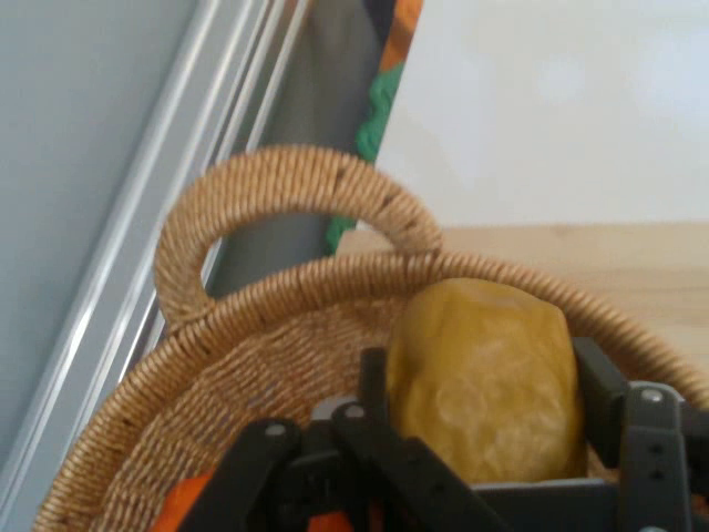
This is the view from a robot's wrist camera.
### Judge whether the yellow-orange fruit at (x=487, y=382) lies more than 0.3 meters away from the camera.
nope

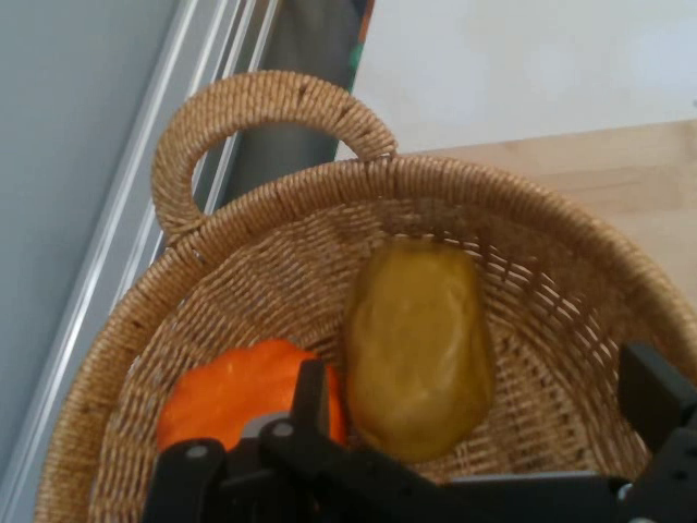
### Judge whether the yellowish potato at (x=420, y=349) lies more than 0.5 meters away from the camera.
nope

